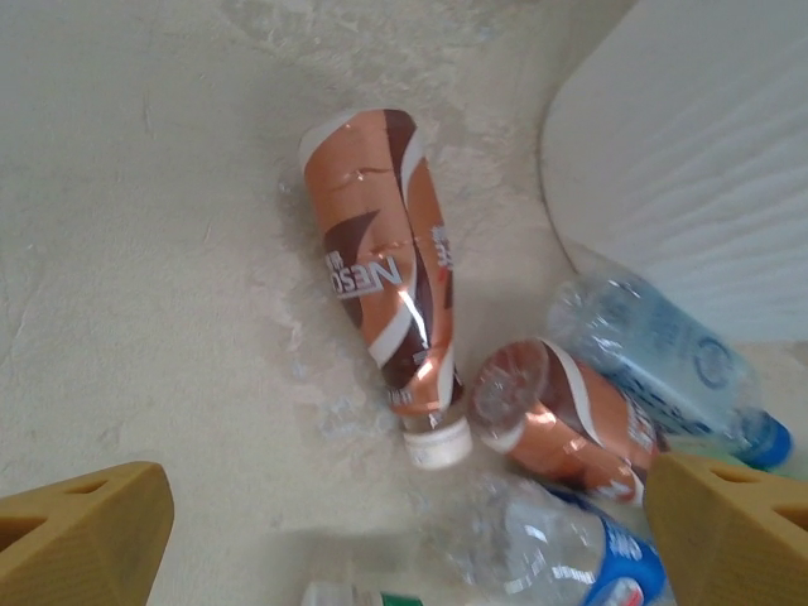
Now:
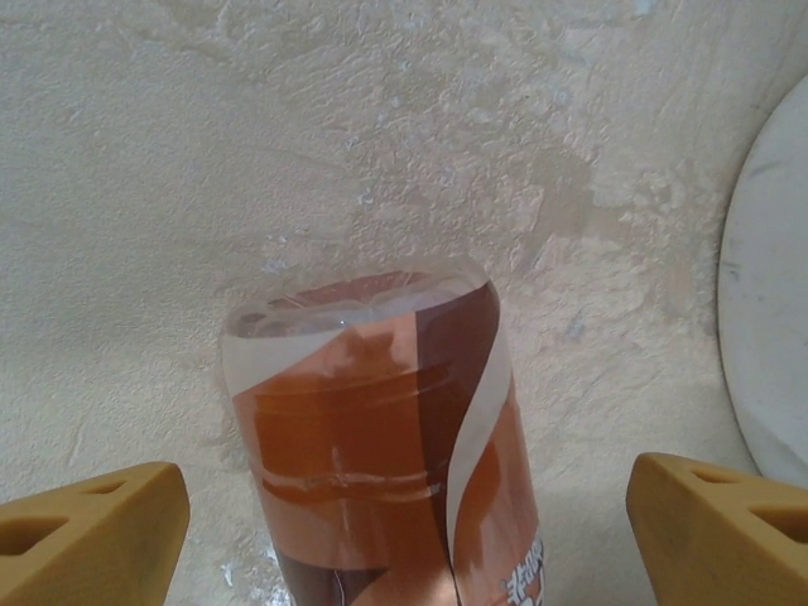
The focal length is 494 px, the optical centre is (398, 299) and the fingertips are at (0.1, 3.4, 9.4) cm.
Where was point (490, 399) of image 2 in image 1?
[416, 150]
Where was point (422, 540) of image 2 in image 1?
[392, 195]
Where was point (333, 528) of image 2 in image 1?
[355, 196]
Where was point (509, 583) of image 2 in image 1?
[432, 229]
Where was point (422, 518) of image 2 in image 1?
[392, 185]
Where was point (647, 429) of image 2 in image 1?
[512, 248]
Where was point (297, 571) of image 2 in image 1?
[337, 232]
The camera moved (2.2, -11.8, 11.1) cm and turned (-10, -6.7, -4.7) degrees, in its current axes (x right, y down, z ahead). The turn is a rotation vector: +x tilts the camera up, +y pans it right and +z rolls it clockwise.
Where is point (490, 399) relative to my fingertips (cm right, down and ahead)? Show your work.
Same point in image 1: (416, 150)
Lens distortion: small
Without the rotation = (416, 150) rotated by (10, 6.7, 4.7) degrees = (495, 52)
Shift in y = 52 − 399 = -347 px
Pixels from centre = 52 − 299 = -247 px
Depth = (focal length × move down − pixels from centre × move ahead) ÷ shift = (494 × (-11.8) − (-247) × 11.1) ÷ (-347) = (-5829.2 − (-2741.7)) ÷ (-347) = -3087.5 ÷ (-347) = 8.9 cm
Right of the camera = (x − centre x) × depth ÷ focal length = (490 − 398) × 8.9 ÷ 494 = 1.7 cm
Down from the camera = (y − centre y) × depth ÷ focal length = (399 − 299) × 8.9 ÷ 494 = 1.8 cm
Offset = (right, down, depth) − fingertips = (1.7, 1.8, 8.9) − (0.1, 3.4, 9.4) = (1.6, -1.6, -0.5) cm
Between the fingers? maybe
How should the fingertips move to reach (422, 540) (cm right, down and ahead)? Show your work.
Same point in image 1: (392, 195)
Lens distortion: small
Without the rotation = (392, 195) rotated by (10, 6.7, 4.7) degrees = (464, 102)
Shift in y = 102 − 540 = -438 px
Pixels from centre = 102 − 299 = -197 px
Depth = (focal length × move down − pixels from centre × move ahead) ÷ shift = (494 × (-11.8) − (-197) × 11.1) ÷ (-438) = (-5829.2 − (-2186.7)) ÷ (-438) = -3642.5 ÷ (-438) = 8.3 cm
Right of the camera = (x − centre x) × depth ÷ focal length = (422 − 398) × 8.3 ÷ 494 = 0.4 cm
Down from the camera = (y − centre y) × depth ÷ focal length = (540 − 299) × 8.3 ÷ 494 = 4.0 cm
Offset = (right, down, depth) − fingertips = (0.4, 4.0, 8.3) − (0.1, 3.4, 9.4) = (0.3, 0.6, -1.1) cm
Between the fingers? yes
